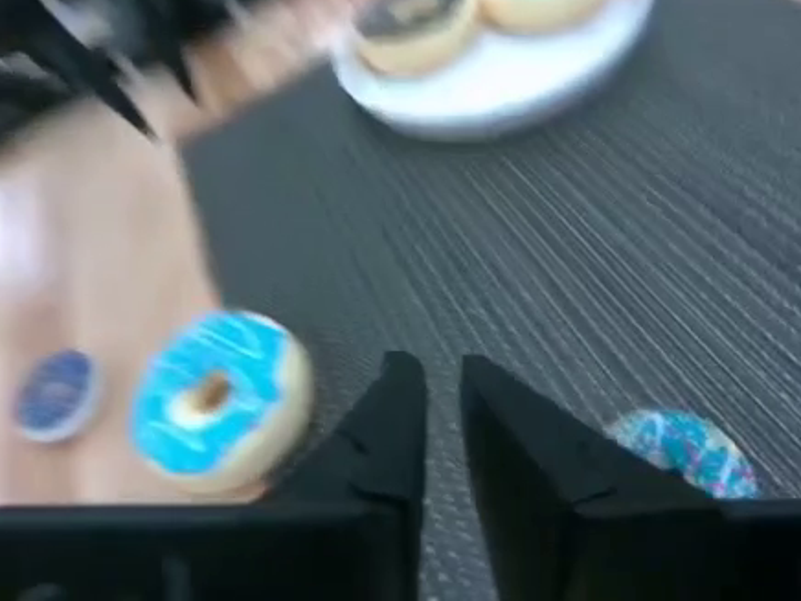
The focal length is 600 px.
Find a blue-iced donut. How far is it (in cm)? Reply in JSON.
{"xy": [225, 396], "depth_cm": 25.9}
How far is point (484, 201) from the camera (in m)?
0.310
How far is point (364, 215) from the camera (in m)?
0.332
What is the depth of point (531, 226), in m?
0.290
